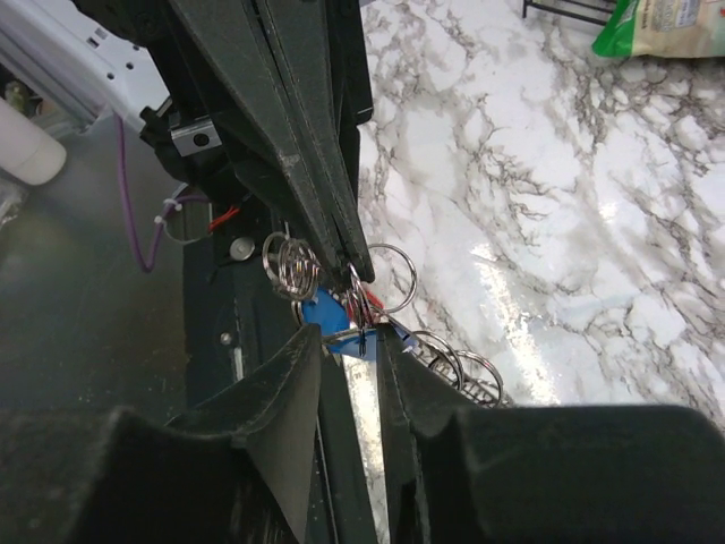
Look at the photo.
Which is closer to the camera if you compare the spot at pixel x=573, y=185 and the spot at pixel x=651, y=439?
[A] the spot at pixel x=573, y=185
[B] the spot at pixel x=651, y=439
[B]
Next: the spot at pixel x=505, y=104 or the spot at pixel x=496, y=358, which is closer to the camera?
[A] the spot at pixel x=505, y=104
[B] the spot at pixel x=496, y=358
[B]
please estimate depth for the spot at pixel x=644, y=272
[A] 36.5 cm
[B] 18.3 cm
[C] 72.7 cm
[A]
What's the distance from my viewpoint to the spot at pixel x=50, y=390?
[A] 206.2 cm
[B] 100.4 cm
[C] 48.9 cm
[C]
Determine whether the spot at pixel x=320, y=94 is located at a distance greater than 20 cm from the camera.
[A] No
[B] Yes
[A]
